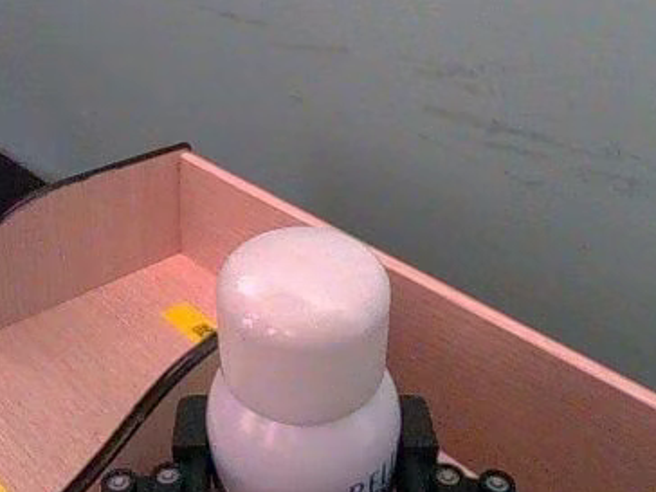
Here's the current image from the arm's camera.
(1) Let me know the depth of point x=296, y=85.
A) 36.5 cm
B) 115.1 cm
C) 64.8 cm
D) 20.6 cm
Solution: A
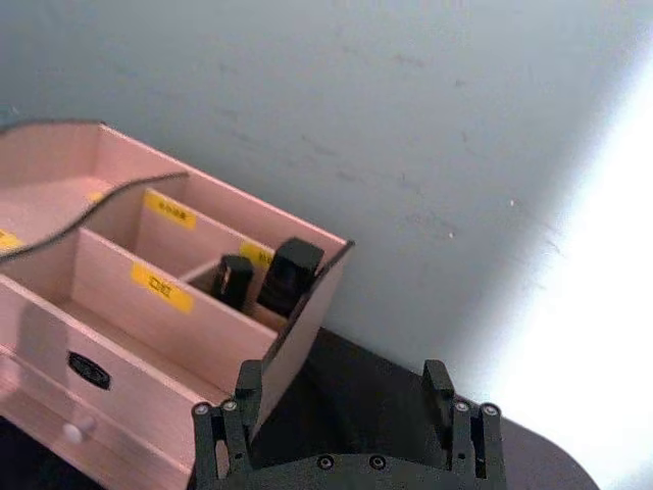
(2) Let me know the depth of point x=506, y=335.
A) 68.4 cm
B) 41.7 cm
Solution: B
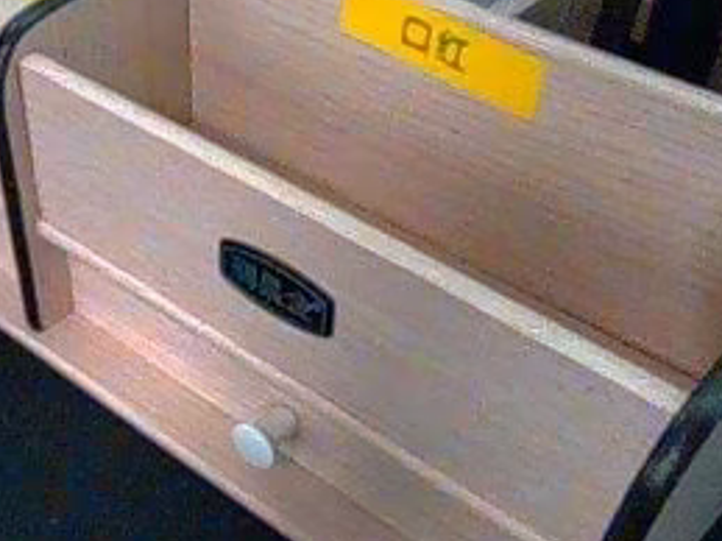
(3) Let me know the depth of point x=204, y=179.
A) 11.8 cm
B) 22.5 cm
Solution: B
